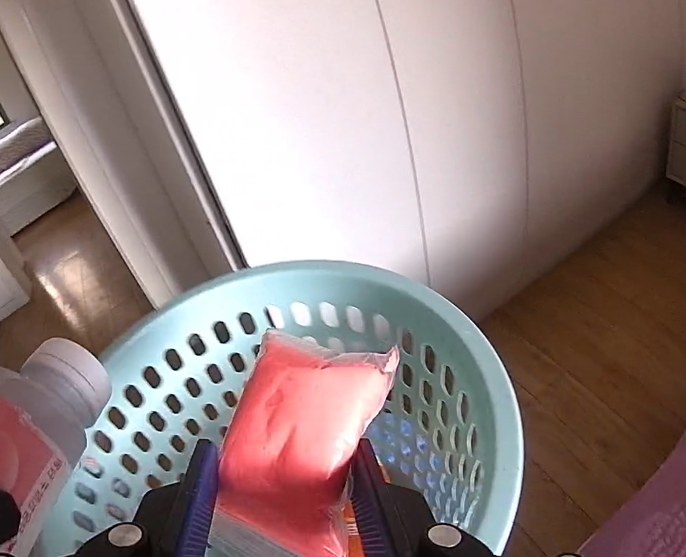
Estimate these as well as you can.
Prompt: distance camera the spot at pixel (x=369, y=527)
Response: 8.6 cm

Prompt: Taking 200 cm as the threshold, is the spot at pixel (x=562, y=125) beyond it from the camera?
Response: nope

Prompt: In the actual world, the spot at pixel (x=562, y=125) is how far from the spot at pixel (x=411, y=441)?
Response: 98.9 cm

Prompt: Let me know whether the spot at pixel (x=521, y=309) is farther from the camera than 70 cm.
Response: yep

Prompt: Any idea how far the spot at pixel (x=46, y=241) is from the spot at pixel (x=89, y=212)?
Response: 39.4 cm

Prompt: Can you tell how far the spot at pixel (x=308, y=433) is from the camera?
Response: 10.6 cm

